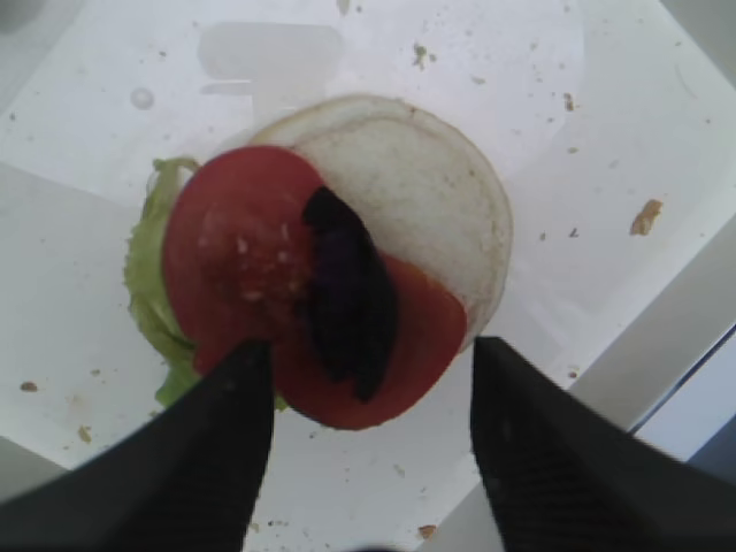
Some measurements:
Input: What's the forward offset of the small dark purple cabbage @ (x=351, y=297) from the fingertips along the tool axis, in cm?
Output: 2
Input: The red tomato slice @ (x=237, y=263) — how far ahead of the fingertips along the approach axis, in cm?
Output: 3
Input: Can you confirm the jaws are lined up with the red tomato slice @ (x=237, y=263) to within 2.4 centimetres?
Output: Nope
